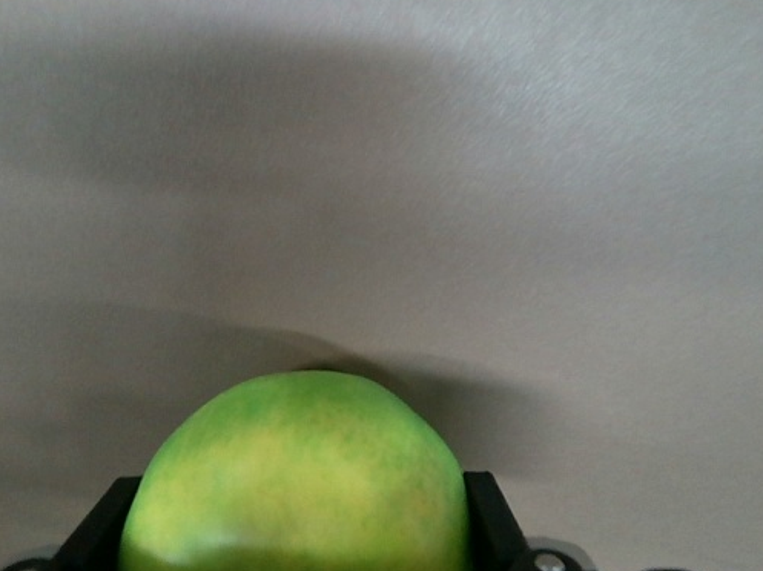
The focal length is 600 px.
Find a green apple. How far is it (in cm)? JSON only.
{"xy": [301, 502], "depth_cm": 11.2}
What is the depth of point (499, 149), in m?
0.14
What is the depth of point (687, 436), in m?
0.16
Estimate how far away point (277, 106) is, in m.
0.14
